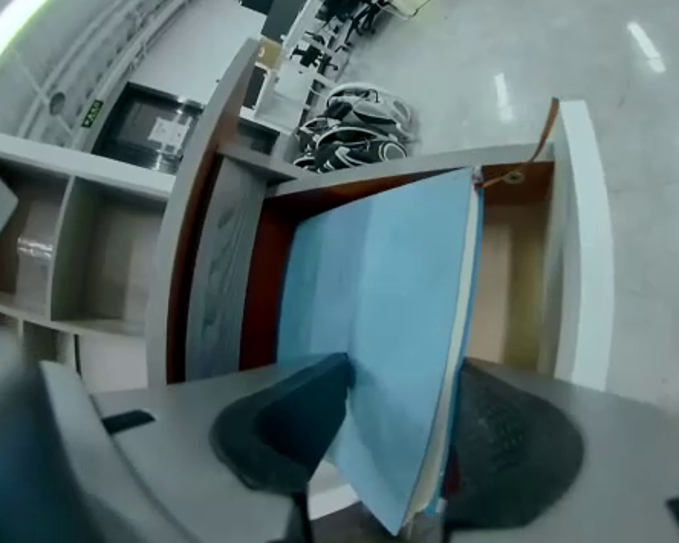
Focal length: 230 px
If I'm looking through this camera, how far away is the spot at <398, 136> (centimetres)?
94.7 cm
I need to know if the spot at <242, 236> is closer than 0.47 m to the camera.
yes
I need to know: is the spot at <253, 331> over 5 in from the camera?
yes
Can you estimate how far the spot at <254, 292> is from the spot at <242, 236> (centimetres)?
5.2 cm
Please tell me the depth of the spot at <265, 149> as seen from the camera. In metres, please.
3.238 m
